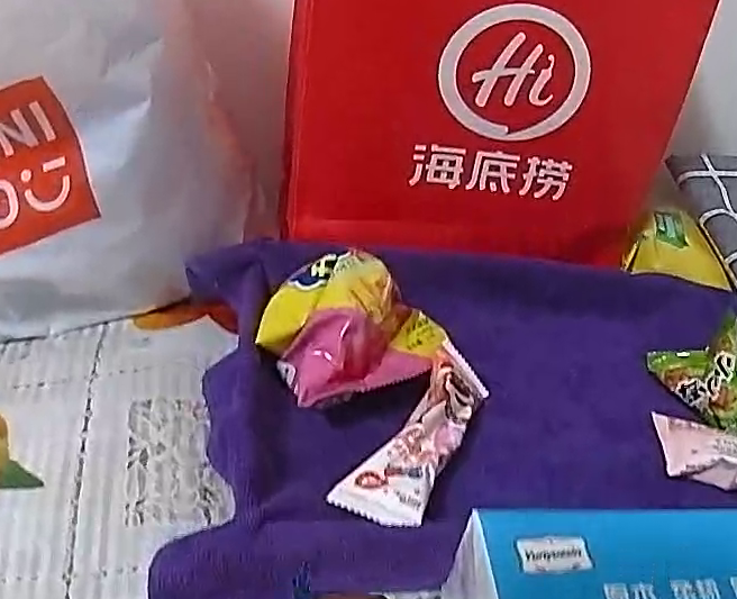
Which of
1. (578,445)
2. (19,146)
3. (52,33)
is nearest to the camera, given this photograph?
(52,33)

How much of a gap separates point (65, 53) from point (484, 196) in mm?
249

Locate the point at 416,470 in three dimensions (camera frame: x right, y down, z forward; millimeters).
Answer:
(20, 72, 286)

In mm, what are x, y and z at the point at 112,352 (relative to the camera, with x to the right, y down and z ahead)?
(-143, 23, 370)

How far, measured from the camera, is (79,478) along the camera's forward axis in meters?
0.30

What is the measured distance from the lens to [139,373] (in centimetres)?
35.7

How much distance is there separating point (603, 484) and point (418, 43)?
0.25 metres

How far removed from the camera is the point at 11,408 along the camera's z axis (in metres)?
0.33

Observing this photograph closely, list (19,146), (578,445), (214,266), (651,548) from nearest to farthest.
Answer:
(651,548) < (19,146) < (578,445) < (214,266)

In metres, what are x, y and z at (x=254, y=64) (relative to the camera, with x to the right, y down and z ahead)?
(-0.078, -0.166, 0.456)

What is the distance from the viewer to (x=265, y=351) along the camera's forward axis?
0.33 metres

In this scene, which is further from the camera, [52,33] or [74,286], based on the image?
[74,286]

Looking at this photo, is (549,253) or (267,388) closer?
(267,388)

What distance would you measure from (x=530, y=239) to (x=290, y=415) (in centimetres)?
19.8

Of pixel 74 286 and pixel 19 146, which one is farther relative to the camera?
pixel 74 286

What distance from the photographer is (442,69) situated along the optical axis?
1.187 feet

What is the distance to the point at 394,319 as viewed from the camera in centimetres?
34.9

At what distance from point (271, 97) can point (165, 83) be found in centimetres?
15.7

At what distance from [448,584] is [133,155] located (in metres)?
0.25

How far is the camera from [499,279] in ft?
1.40

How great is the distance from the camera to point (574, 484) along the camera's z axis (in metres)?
0.32

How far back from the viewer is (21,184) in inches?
12.62

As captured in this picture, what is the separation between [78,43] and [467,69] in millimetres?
196
